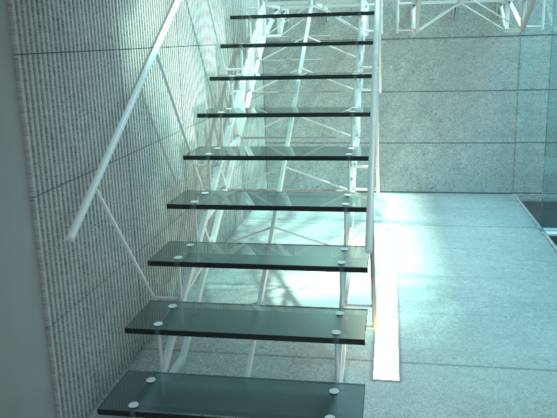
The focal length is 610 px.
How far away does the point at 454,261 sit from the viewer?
339cm

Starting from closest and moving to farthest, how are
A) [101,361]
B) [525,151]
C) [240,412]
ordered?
[240,412] → [101,361] → [525,151]

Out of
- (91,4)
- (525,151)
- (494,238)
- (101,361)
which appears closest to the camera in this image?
(91,4)

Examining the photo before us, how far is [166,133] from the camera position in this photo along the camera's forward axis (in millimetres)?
2782

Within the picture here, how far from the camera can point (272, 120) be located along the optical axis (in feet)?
16.1

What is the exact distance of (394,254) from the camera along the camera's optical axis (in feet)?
11.6

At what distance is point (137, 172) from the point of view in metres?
2.47

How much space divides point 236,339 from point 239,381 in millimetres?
519

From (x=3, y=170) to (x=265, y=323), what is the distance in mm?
992

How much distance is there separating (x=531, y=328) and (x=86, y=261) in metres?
1.83

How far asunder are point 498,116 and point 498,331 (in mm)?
2458

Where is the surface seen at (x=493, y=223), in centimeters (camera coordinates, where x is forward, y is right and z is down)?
(401, 143, 10)

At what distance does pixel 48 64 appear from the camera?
1822 millimetres

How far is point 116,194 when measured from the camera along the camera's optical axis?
7.55 ft

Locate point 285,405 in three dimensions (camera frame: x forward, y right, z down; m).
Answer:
(1.96, 0.02, 0.61)

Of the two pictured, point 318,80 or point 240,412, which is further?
point 318,80

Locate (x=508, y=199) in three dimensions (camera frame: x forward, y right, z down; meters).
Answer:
(4.59, 1.75, -0.08)

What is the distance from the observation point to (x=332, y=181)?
4.96 m

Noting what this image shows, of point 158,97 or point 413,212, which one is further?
point 413,212

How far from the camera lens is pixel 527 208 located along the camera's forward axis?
13.8 ft

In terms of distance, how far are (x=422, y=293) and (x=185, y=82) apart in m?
1.57

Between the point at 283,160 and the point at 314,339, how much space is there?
1.04 m

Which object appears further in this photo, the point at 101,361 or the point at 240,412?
the point at 101,361
